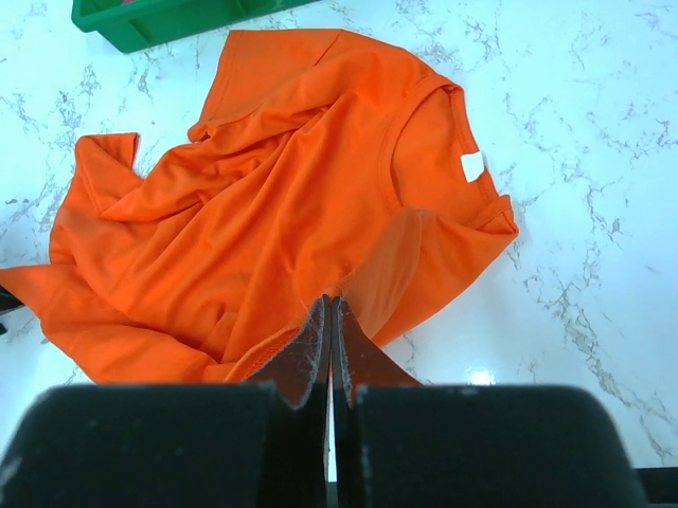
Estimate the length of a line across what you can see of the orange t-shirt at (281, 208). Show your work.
Real span: about 41.8 cm
Edges: (71, 358), (457, 84)
Apparent span = sqrt((457 - 71)^2 + (358 - 84)^2) = 473 px
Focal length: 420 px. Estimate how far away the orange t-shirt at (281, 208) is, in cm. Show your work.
Depth = focal length * real span / apparent span = 420 * 41.8 / 473 = 37.1 cm
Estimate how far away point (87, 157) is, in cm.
42.9
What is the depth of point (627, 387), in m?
0.292
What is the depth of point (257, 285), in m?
0.352
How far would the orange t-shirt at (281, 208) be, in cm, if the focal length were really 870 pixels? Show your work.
Depth = focal length * real span / apparent span = 870 * 41.8 / 473 = 76.9 cm
